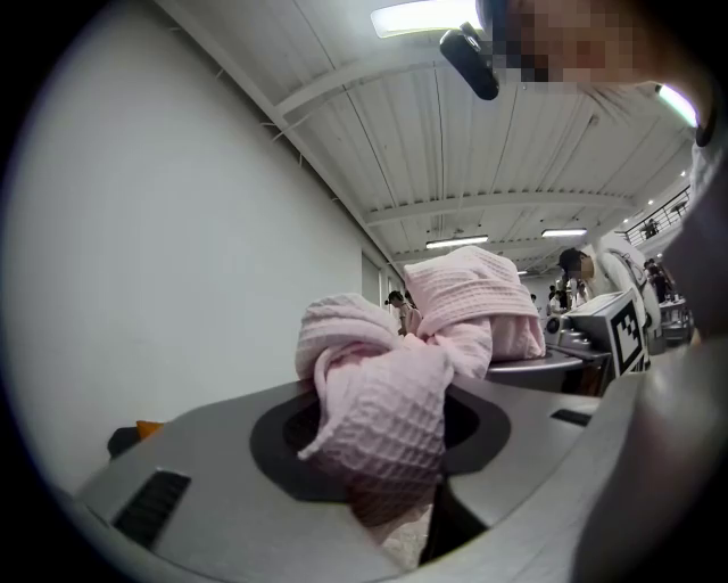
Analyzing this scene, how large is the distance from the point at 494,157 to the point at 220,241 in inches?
116.10

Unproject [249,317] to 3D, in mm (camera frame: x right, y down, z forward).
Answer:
(-807, 178, 1026)

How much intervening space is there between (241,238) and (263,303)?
0.49 meters

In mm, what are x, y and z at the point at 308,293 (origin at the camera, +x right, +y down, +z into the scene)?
(-580, 21, 1618)

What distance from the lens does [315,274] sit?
1.74 metres

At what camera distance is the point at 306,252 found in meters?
1.66

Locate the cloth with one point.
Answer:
(387, 399)

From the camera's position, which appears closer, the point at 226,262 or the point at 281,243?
the point at 226,262

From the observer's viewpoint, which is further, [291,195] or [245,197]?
[291,195]

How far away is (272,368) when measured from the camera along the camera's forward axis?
3.670 ft

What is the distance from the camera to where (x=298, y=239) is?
1.57 metres

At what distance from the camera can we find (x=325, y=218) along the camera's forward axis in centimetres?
201.1

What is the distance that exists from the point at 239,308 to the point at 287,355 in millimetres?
550

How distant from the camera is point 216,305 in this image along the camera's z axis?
0.83 m

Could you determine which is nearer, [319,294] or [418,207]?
[319,294]

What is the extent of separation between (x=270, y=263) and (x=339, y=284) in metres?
0.98

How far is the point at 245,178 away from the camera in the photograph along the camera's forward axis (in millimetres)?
1021

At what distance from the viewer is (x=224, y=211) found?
2.910 ft
